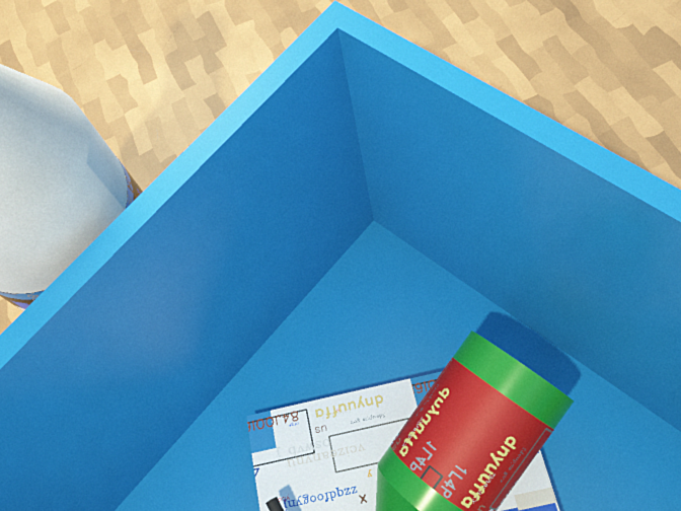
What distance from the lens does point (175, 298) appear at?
12.12 inches

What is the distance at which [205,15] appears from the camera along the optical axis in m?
0.53

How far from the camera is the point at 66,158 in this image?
24.8cm

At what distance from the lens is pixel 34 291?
277 mm

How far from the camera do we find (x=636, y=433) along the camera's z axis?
0.37 meters

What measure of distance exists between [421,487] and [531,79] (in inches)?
11.09

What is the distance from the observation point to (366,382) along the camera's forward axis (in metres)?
0.40

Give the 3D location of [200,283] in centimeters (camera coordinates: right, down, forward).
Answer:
(-6.2, 1.2, 31.7)

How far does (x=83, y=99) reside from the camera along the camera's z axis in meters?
0.51

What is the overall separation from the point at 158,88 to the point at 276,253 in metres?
0.21

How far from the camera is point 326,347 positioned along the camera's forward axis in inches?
16.03

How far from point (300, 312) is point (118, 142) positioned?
0.19 meters

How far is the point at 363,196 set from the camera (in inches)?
15.89

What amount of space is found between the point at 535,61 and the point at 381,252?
168 millimetres

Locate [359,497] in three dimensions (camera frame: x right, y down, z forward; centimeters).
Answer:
(0.9, 12.0, 35.7)

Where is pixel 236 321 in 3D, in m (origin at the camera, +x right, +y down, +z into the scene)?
(-0.054, 0.034, 0.368)

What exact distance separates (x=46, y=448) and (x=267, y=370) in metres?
0.14
